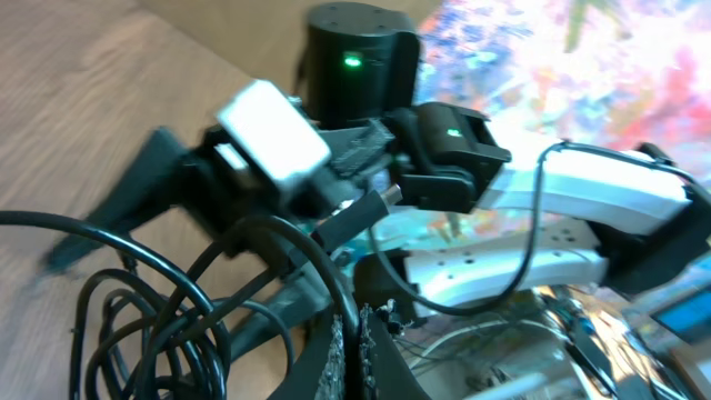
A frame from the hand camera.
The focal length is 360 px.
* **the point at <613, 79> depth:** 0.922 meters
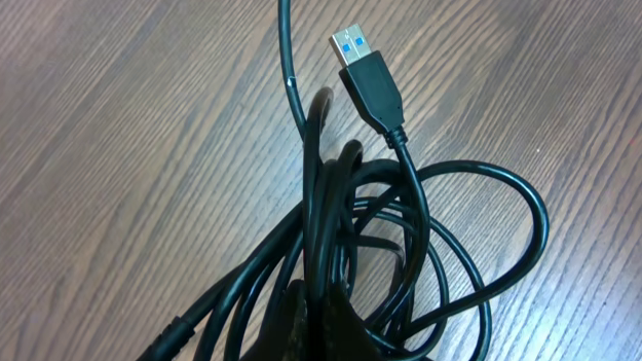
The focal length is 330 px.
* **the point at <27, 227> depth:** 0.298 meters
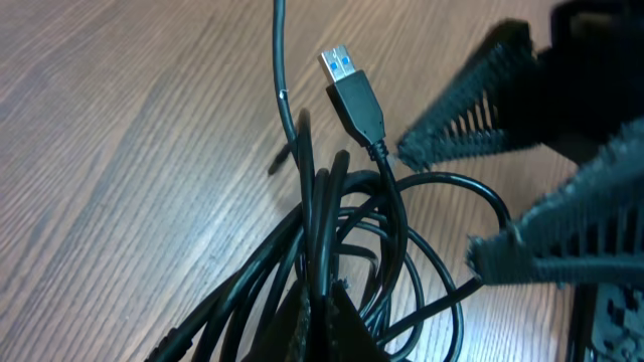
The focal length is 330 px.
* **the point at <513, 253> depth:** 0.093 meters
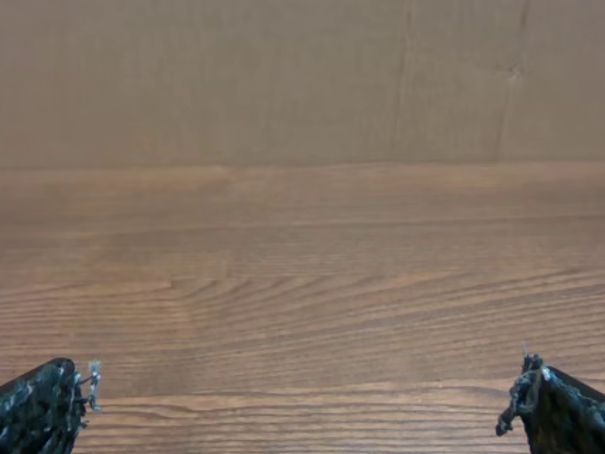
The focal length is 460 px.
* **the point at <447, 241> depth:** 0.453 meters
